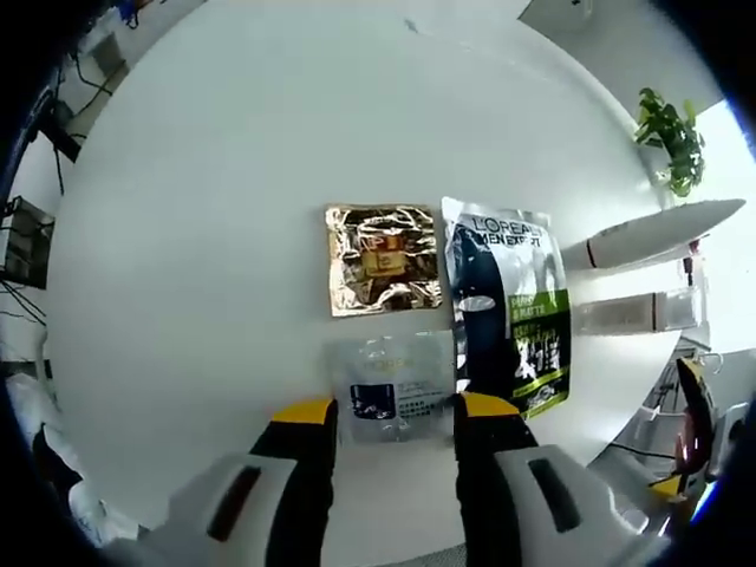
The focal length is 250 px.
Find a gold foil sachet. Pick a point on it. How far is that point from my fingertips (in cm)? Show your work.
Where the fingertips would meet: pixel (377, 379), depth ≈ 12.4 cm
Gold foil sachet: pixel (382, 245), depth ≈ 13.8 cm
Ahead = object depth - fingertip depth = 13.8 - 12.4 = 1.4 cm
Right of the fingertips ≈ 0.2 cm
Down from the fingertips ≈ -7.2 cm
Distance = √(ahead² + right² + down²) = √(1.4² + 0.2² + (-7.2)²) = 7.3 cm
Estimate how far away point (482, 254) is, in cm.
14.8
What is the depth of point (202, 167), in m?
0.123
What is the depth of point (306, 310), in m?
0.126
